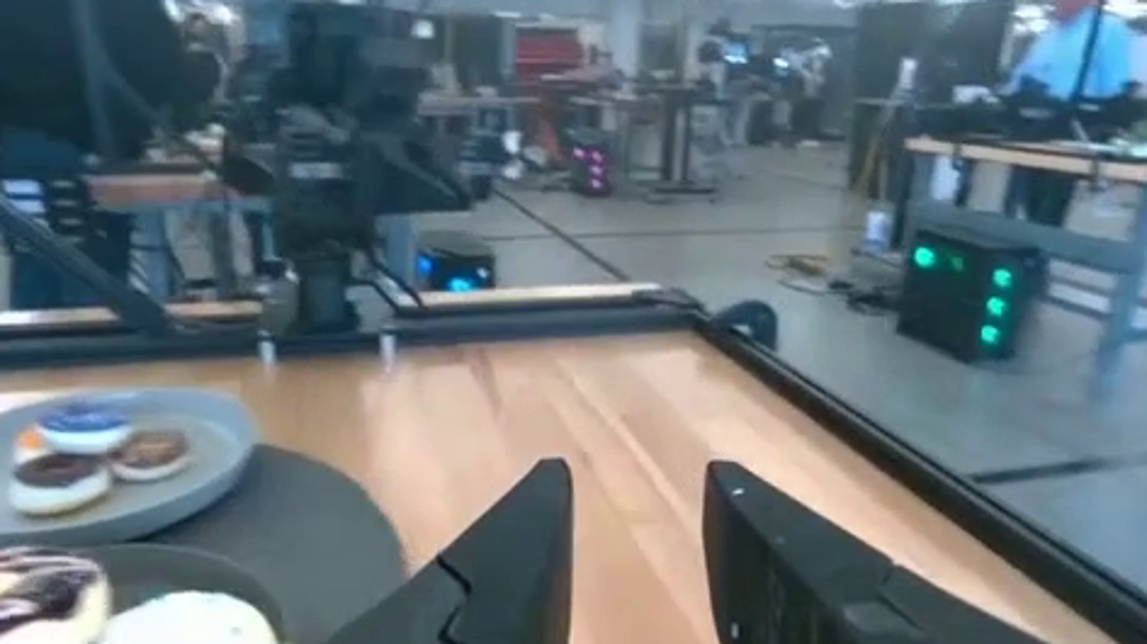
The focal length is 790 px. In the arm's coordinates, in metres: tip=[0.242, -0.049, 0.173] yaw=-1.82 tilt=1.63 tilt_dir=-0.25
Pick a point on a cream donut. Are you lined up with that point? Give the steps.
Cream donut: at (15, 599)
Going straight down, the gripper lands: below the picture
Gap right in the picture ≈ -0.195 m
Gap up in the picture ≈ 0.135 m
Picture right, in the arm's axes = (cos(yaw), sin(yaw)) = (cos(-1.82), sin(-1.82)) = (-0.247, -0.969)
Picture up, in the arm's axes = (-sin(yaw), cos(yaw)) = (0.969, -0.247)
Move = gap right × picture right + gap up × picture up = -0.195 × (-0.247, -0.969) + 0.135 × (0.969, -0.247) = (0.179, 0.156) m
Target = tip + move = (0.242, -0.049) + (0.179, 0.156) = (0.421, 0.107) m
Distance to move = √(0.179² + 0.156²) = 0.237 m
Lined up (within 0.02 m)? 0.237 ≥ 0.02, so no
